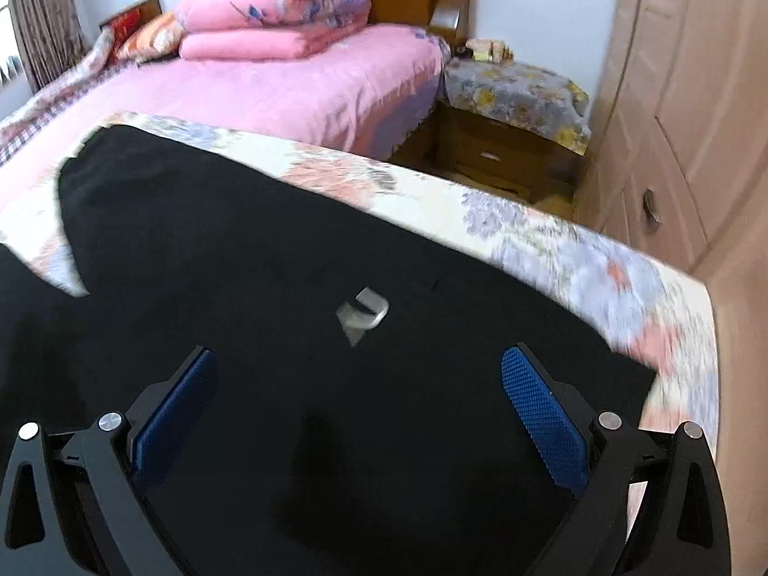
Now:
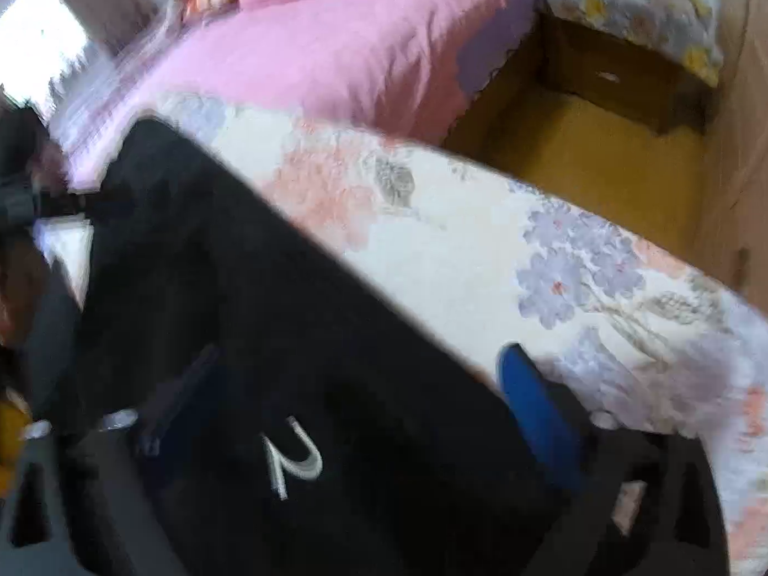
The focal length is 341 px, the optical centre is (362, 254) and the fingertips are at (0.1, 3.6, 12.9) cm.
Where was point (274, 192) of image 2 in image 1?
[291, 179]
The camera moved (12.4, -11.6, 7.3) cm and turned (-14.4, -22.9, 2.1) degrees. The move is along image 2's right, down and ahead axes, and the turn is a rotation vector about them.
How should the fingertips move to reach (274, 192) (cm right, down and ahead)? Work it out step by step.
In image 1: (291, 179)
Lens distortion: small
With the camera's turn undone = (291, 179) rotated by (14.4, 22.9, -2.1) degrees = (425, 82)
Disparity in x = 425 - 274 = 151 px
Pixels from centre = 425 - 362 = 63 px
Depth = (focal length * move right - pixels from centre * move ahead) / disparity = (341 * 12.4 - 63 * 7.3) / 151 = (4228.4 - 459.9) / 151 = 3768.5 / 151 = 25.0 cm
Right of the camera ~ -6.7 cm
Down from the camera ~ -4.7 cm
Offset = (right, down, depth) - fingertips = (-6.7, -4.7, 25.0) - (0.1, 3.6, 12.9) = (-6.8, -8.3, 12.1) cm
Between the fingers? no
